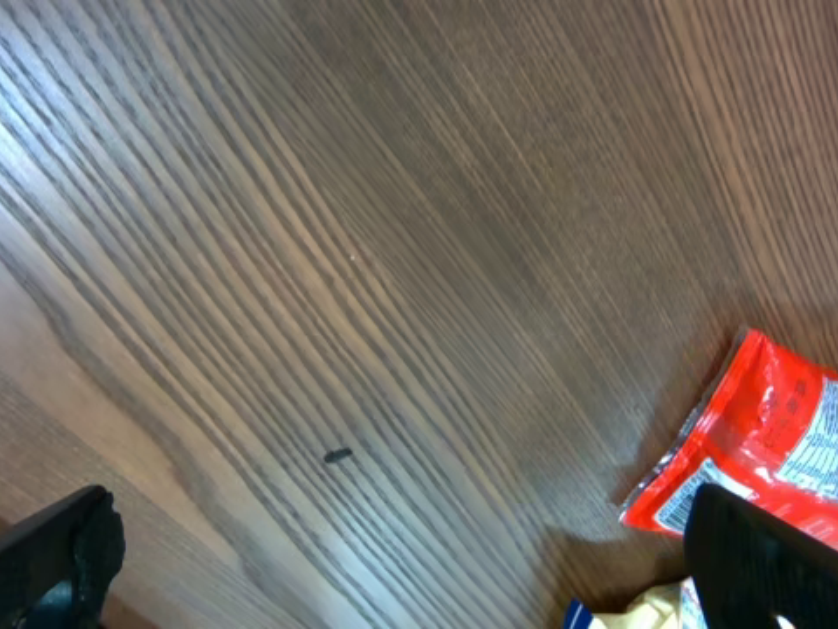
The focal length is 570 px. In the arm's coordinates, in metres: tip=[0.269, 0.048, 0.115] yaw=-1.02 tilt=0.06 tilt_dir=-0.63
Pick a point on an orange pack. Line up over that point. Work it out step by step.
Orange pack: at (789, 437)
Where the gripper would land: (384, 261)
Gap right in the image: about 0.171 m
Gap up in the image: about -0.075 m
Image right, in the arm's axes = (cos(yaw), sin(yaw)) = (cos(-1.02), sin(-1.02)) = (0.523, -0.852)
Image up, in the arm's axes = (-sin(yaw), cos(yaw)) = (0.852, 0.523)
Move = gap right * image right + gap up * image up = 0.171 * (0.523, -0.852) + (-0.075) * (0.852, 0.523) = (0.026, -0.185) m
Target = tip + move = (0.269, 0.048) + (0.026, -0.185) = (0.295, -0.137) m
Distance to move = sqrt(0.026^2 + (-0.185)^2) = 0.187 m
Lined up to begin with (within 0.02 m)? 0.187 >= 0.02, so no
